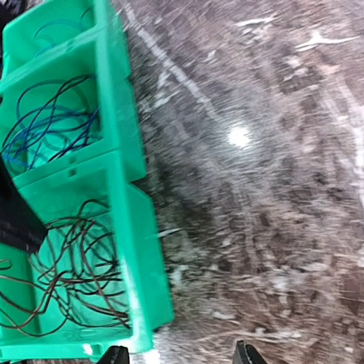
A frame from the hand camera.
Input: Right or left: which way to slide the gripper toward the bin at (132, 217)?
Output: Hmm, left.
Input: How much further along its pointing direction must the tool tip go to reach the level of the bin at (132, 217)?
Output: 3.8 inches.
